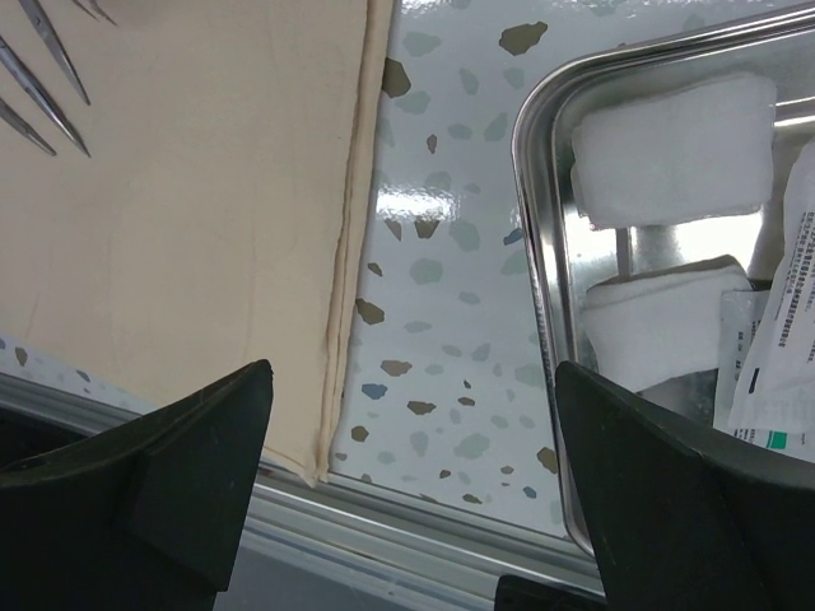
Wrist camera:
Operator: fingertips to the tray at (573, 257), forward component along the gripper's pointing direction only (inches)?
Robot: Approx. 3.5 inches.
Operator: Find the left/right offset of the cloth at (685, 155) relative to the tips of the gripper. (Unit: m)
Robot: Right: 0.105 metres.
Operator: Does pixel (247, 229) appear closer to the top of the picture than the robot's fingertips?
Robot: Yes.
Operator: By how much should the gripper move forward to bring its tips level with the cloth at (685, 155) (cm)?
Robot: Approx. 8.9 centimetres.
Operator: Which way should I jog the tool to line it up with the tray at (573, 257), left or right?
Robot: Right.
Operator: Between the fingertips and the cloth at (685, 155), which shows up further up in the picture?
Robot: The cloth at (685, 155).
